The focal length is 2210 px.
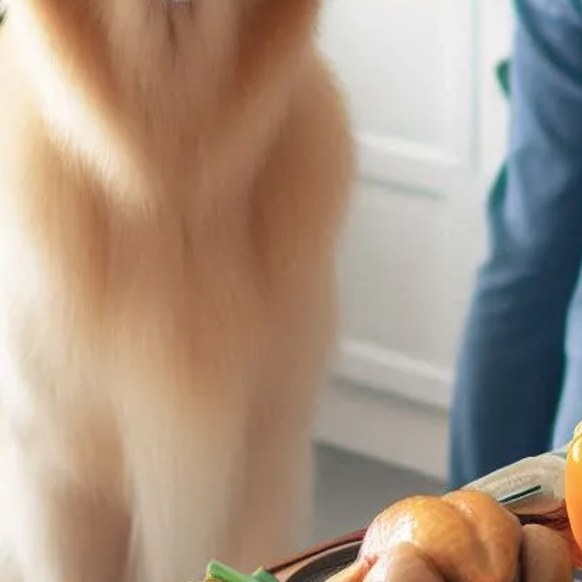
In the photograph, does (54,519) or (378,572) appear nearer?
(378,572)

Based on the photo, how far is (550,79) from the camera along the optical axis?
2.63 m

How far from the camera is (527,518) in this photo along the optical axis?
1.42m

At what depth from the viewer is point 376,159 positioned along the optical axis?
3.40m

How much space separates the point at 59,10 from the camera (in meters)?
2.19

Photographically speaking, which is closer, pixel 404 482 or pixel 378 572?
pixel 378 572

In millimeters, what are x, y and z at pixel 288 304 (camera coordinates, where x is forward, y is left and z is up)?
(2327, 2, -14)

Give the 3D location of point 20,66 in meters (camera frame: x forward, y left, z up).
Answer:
(2.26, 0.28, 0.23)

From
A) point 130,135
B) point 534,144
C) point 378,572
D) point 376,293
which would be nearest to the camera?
point 378,572

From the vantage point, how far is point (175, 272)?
7.44 ft

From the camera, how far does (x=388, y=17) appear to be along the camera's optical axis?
10.8 ft

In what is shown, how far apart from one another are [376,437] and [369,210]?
0.40m

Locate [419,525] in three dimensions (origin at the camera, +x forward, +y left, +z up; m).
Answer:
(1.24, -0.07, -0.13)

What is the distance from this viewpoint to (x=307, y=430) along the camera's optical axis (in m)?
2.42

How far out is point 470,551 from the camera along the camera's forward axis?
3.97 ft

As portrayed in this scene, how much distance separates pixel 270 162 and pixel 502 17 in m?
0.93

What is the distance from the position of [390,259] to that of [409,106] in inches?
10.2

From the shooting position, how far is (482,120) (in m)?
3.24

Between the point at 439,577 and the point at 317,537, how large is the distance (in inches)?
75.4

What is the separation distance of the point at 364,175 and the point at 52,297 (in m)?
1.25

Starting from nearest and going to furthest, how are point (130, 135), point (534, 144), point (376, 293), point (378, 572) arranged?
point (378, 572) < point (130, 135) < point (534, 144) < point (376, 293)

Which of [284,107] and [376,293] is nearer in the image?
[284,107]

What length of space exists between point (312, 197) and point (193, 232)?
0.13m
